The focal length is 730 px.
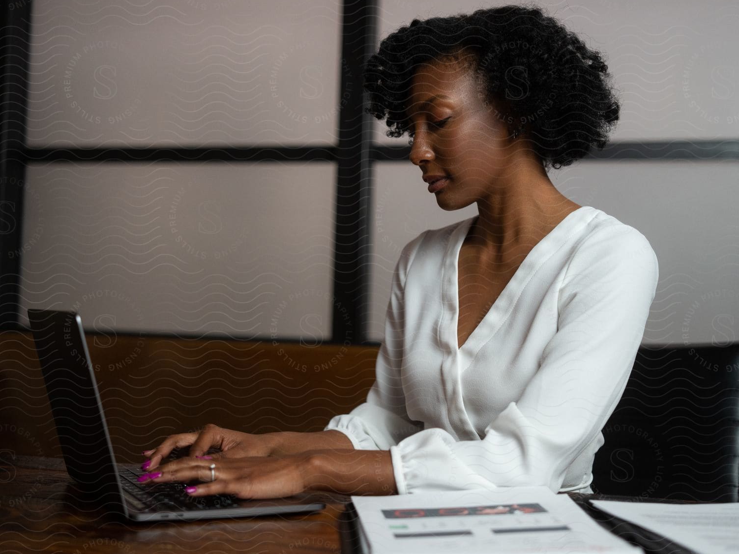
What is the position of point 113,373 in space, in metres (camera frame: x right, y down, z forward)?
(-0.66, 0.25, 1.86)

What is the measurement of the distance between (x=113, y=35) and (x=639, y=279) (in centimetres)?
168

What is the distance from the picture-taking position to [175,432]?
5.94 feet

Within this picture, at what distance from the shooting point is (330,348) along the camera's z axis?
177 centimetres

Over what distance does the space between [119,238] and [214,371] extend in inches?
18.3

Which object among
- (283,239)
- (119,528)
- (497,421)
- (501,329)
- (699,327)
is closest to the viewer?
(119,528)

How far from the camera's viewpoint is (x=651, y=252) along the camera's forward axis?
965mm

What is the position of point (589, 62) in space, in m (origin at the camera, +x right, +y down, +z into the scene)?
(0.34, -0.33, 1.12)

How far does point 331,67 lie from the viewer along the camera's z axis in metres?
1.93

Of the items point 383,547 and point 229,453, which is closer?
point 383,547

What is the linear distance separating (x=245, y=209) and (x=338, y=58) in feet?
1.56

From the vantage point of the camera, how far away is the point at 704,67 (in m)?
1.63

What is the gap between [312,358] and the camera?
5.84ft

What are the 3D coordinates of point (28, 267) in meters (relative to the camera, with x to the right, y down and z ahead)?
(-0.99, -0.03, 2.10)

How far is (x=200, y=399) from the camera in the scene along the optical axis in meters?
1.81

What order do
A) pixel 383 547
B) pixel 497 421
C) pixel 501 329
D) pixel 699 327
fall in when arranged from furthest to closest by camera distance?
pixel 699 327 > pixel 501 329 > pixel 497 421 > pixel 383 547

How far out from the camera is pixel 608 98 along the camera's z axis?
1.14m

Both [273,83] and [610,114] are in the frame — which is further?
[273,83]

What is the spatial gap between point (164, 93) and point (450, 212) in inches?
34.3

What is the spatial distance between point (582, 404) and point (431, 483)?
0.21 metres

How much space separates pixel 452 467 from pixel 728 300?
1206 millimetres

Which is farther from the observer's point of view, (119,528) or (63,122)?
(63,122)

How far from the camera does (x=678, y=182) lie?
1708mm
